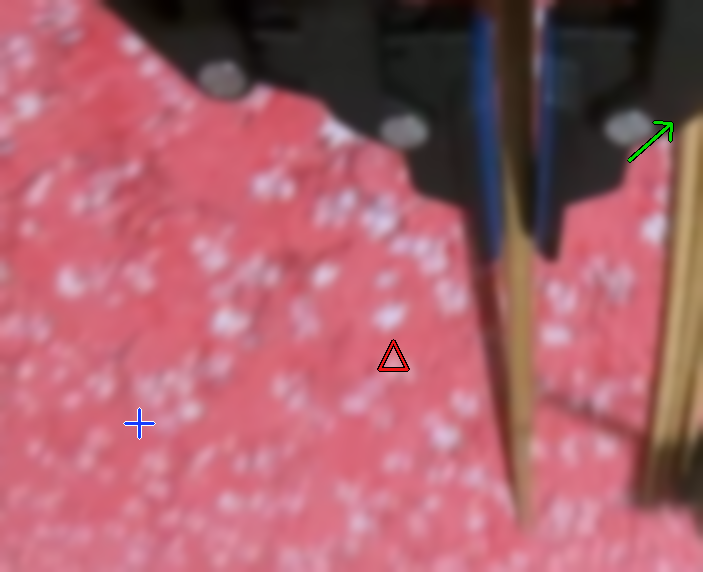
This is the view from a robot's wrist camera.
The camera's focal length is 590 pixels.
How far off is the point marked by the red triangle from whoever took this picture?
20.8cm.
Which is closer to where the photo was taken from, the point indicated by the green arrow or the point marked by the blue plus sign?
The point indicated by the green arrow.
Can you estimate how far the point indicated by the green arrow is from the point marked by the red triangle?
14.7cm.
